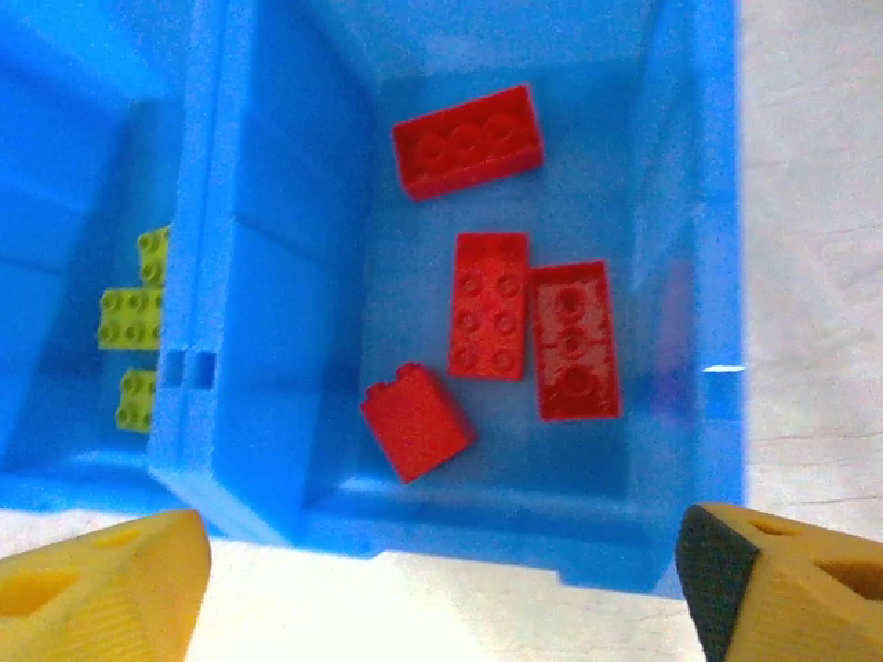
### To tow the lime green lego at (130, 309) further from the centre of the photo, which side of it should the rope be tied to, left or right?
left

### Discarding the one that sits higher in the picture, which of the red studded plastic brick at (479, 141) or the lime green lego at (130, 309) is kept?
the lime green lego

### Name the side of the lime green lego at (130, 309) where the red studded plastic brick at (479, 141) is, left or right.
right

